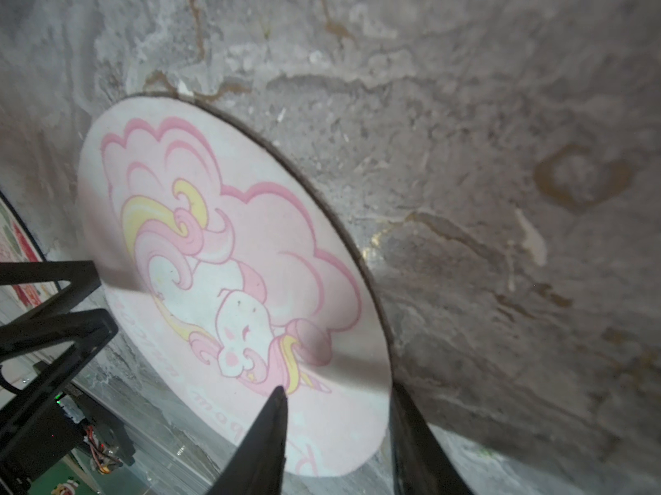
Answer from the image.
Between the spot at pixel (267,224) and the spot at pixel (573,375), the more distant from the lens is the spot at pixel (267,224).
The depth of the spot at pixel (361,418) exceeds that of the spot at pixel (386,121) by 44 millimetres.
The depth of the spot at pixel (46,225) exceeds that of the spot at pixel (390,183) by 124 millimetres.
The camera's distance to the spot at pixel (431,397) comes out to 88 millimetres.
